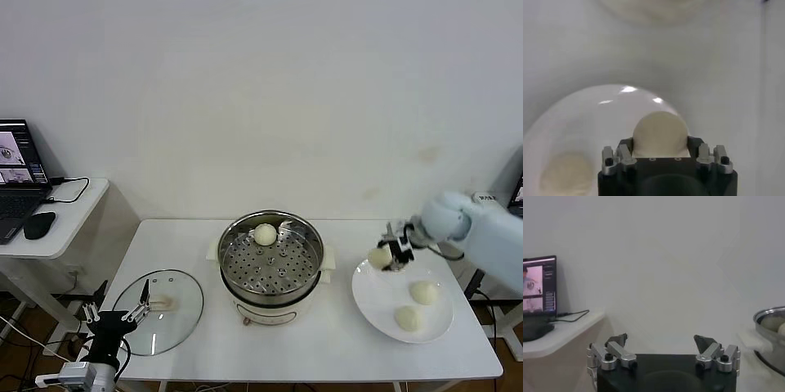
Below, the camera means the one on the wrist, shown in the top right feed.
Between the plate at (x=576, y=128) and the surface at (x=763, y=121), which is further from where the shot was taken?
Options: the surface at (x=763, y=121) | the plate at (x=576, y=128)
the surface at (x=763, y=121)
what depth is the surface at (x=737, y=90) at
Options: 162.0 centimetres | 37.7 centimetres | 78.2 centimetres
37.7 centimetres
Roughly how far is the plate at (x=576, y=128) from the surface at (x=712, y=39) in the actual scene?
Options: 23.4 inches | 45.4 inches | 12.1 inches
12.1 inches
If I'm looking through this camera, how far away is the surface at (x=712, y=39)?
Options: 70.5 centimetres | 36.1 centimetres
36.1 centimetres
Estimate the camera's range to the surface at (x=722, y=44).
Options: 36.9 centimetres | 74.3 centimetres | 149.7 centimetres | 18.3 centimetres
36.9 centimetres
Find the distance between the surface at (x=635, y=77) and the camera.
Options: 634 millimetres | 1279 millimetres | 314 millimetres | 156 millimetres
314 millimetres
